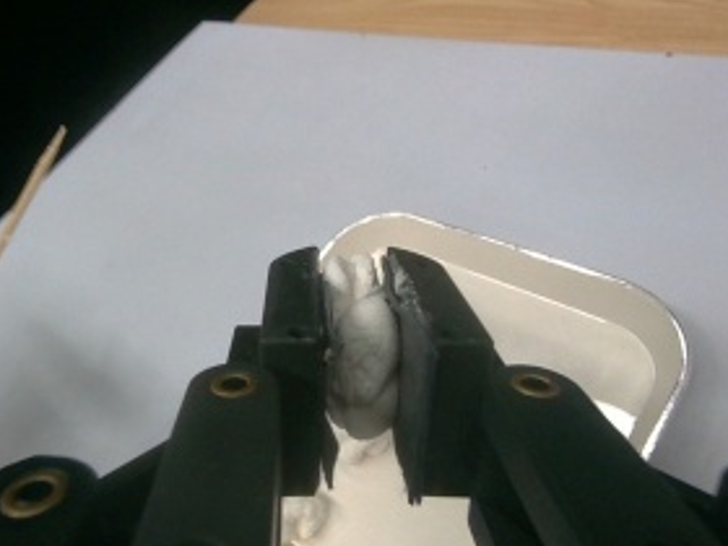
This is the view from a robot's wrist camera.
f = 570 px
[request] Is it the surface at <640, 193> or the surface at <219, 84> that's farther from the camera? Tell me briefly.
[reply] Probably the surface at <219, 84>.
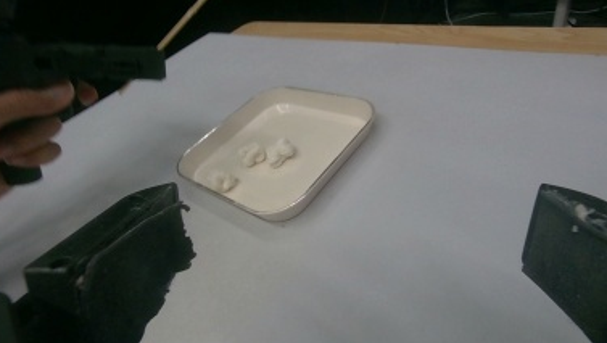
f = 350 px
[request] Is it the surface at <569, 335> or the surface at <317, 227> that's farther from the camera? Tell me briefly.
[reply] Probably the surface at <317, 227>.
